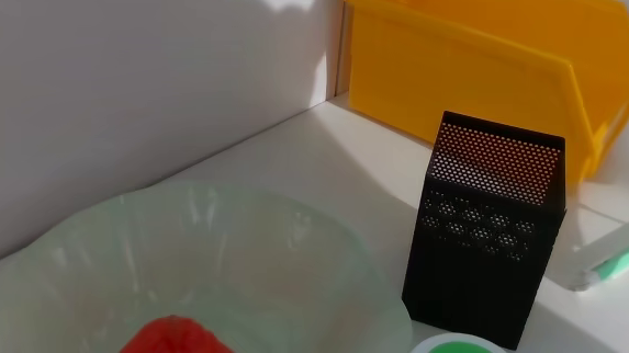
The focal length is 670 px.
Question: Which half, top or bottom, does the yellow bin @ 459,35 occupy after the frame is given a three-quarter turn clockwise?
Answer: Top

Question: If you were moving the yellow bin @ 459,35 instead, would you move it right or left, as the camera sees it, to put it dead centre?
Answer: Left

